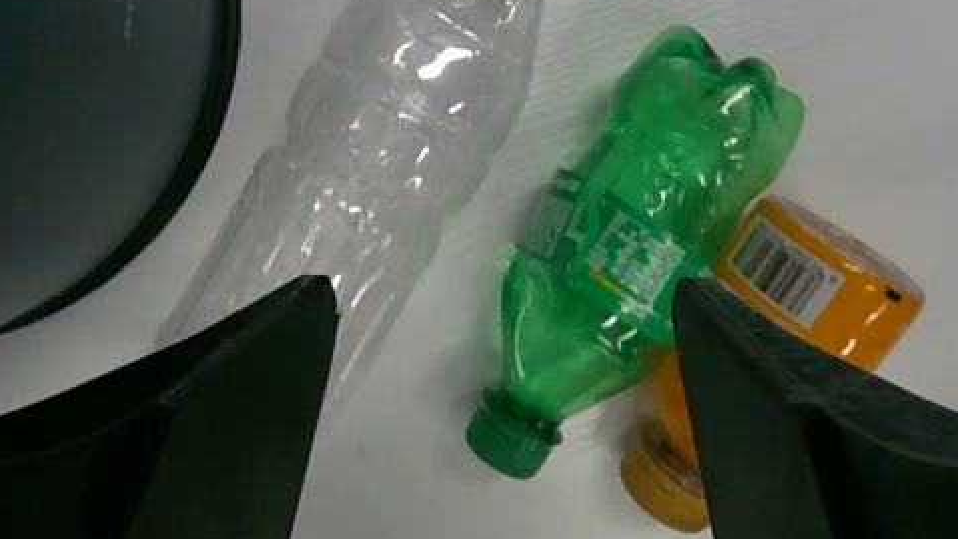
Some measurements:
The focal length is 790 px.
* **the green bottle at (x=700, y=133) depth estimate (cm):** 24.4
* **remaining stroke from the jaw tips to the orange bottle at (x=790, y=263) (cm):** 5.8
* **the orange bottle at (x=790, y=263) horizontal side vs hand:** right
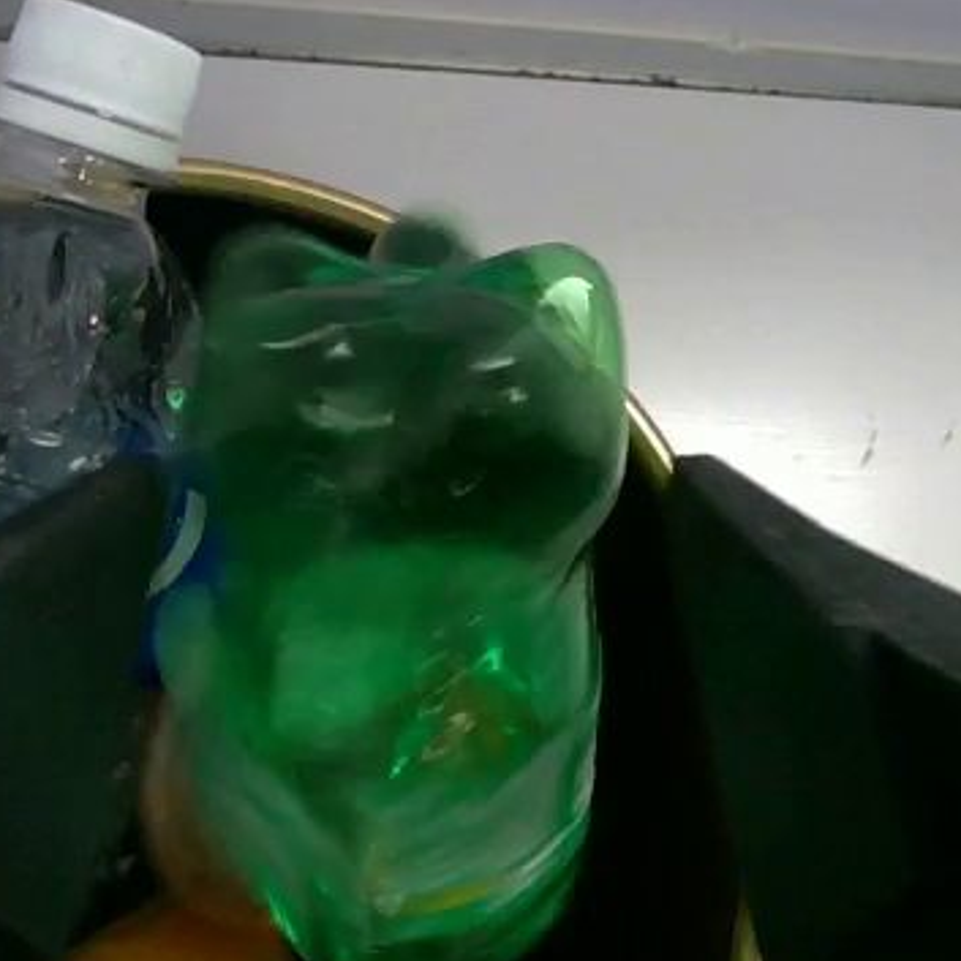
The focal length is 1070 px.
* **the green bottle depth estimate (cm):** 13.1
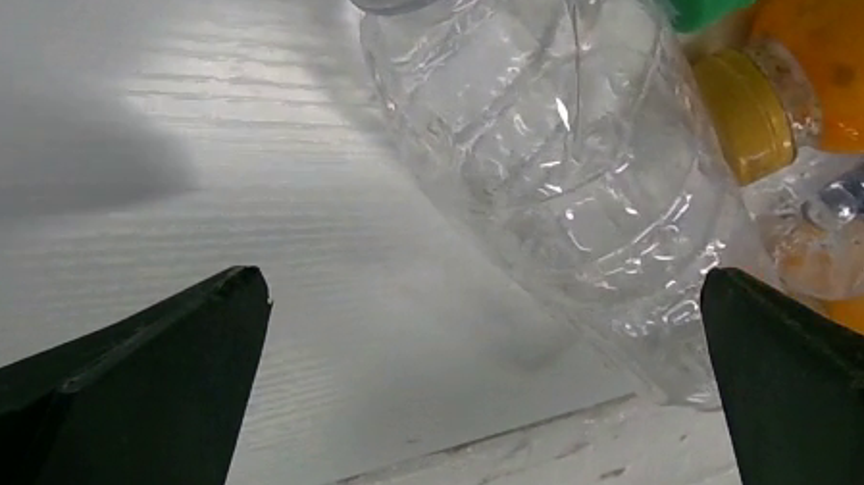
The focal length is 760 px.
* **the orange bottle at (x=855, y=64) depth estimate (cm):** 20.4
